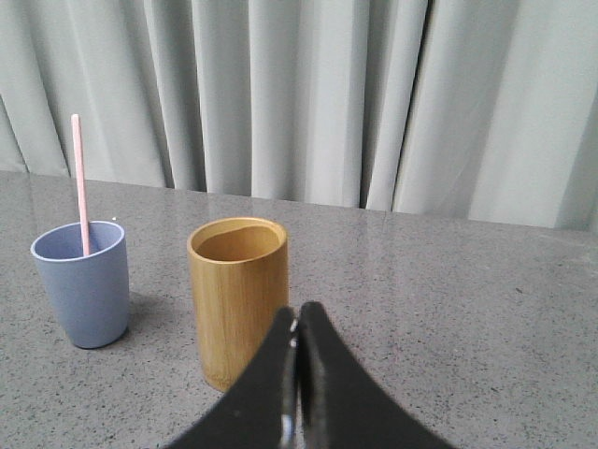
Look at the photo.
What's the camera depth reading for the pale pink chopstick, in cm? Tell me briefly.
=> Depth: 45.2 centimetres.
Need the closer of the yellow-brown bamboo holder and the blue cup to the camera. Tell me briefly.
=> The yellow-brown bamboo holder, it seems.
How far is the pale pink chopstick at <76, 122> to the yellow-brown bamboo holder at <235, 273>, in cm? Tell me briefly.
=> About 24.4 centimetres.
